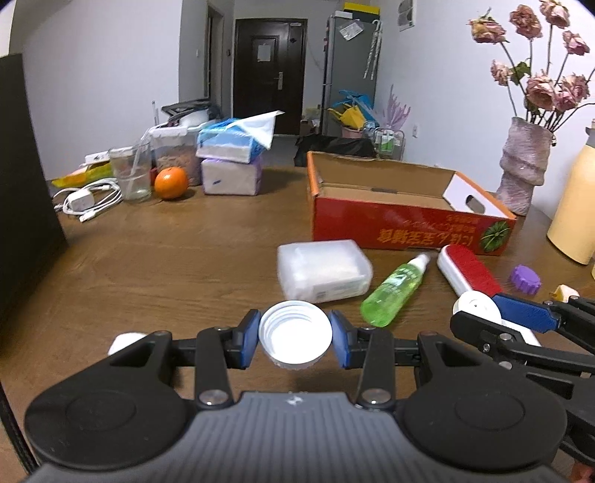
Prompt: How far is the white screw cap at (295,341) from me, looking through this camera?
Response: Approximately 0.135 m.

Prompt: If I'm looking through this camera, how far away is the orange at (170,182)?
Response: Approximately 0.446 m.

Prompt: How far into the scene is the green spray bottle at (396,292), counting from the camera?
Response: Approximately 0.251 m.

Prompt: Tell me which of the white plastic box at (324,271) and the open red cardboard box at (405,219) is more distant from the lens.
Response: The open red cardboard box.

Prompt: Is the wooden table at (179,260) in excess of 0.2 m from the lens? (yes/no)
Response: Yes.

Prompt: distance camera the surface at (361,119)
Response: Approximately 2.388 m.

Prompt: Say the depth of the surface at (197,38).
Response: Approximately 2.283 m.

